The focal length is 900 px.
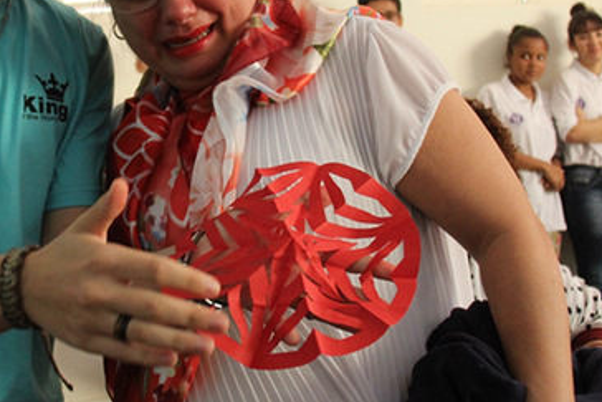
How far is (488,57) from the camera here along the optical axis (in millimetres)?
5194

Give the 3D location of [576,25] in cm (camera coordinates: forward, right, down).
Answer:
(509, 147, -95)

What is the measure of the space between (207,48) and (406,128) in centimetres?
29

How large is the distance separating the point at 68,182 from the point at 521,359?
1.86 ft

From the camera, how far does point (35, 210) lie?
3.50 feet

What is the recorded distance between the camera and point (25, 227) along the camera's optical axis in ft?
3.44

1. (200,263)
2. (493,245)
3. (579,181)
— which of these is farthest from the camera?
(579,181)

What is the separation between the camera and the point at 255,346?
2.81 feet

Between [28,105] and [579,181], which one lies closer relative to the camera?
[28,105]

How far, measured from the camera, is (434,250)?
1.12 meters

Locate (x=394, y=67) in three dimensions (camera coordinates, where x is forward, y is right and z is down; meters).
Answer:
(1.07, 0.11, -0.16)

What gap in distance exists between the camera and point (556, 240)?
501cm

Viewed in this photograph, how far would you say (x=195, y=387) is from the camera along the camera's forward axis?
1.08m

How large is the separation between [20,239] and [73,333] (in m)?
0.37

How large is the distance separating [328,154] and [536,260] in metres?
0.25

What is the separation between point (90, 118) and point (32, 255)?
17.8 inches

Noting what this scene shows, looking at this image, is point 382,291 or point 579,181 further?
point 579,181

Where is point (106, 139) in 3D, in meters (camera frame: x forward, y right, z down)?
(1.20, -0.26, -0.08)

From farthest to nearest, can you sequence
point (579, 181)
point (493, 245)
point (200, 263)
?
point (579, 181)
point (493, 245)
point (200, 263)

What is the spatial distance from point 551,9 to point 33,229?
15.6 feet

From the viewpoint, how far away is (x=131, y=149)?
1151 mm

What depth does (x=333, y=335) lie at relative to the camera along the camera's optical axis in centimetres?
99

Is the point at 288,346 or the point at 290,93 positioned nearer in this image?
the point at 288,346
